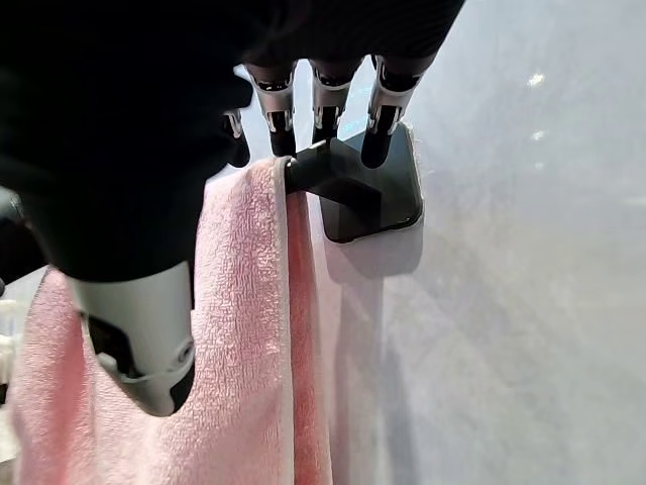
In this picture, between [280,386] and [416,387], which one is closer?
[280,386]

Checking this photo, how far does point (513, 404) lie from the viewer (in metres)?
0.184

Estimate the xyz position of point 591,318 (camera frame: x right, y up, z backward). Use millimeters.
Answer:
(154, -33, -172)

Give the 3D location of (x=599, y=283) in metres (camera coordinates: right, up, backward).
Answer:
(0.159, -0.014, -0.173)

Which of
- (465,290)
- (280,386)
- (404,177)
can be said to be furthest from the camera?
(404,177)

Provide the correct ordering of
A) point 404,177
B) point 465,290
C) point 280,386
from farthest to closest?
point 404,177, point 465,290, point 280,386

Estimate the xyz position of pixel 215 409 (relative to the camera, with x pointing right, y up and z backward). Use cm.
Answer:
(-4.4, -7.4, -15.5)

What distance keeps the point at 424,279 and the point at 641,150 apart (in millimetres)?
138

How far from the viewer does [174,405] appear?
83 millimetres

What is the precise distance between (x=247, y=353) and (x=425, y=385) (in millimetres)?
130

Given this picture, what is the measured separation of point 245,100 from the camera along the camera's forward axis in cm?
6.5

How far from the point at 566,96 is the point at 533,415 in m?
0.195

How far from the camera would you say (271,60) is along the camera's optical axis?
91 millimetres

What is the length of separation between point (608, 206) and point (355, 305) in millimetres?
166

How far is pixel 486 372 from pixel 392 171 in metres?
0.155

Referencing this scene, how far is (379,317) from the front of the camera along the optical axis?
0.800 feet

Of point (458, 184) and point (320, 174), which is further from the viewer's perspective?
point (458, 184)

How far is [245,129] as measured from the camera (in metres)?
0.386

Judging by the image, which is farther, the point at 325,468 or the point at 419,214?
the point at 419,214

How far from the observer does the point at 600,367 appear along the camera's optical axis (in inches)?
6.53

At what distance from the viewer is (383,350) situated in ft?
0.776

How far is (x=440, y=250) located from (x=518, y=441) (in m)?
0.121

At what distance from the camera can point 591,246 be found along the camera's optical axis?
178 mm
